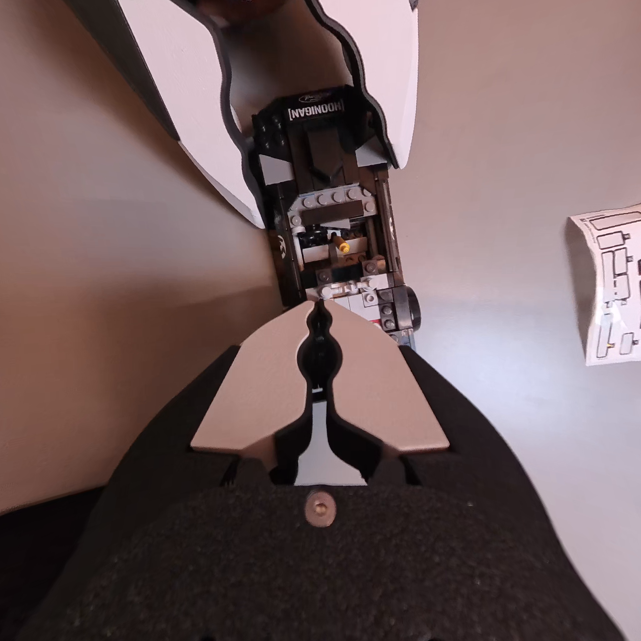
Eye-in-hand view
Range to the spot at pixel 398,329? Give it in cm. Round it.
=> 15 cm.
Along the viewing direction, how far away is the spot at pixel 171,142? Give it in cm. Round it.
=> 16 cm.
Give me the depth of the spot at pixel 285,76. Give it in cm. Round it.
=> 16 cm.
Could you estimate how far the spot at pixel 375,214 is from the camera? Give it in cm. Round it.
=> 15 cm.
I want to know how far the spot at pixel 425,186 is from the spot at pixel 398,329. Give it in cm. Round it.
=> 9 cm.
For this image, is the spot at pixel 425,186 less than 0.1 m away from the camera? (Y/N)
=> N.
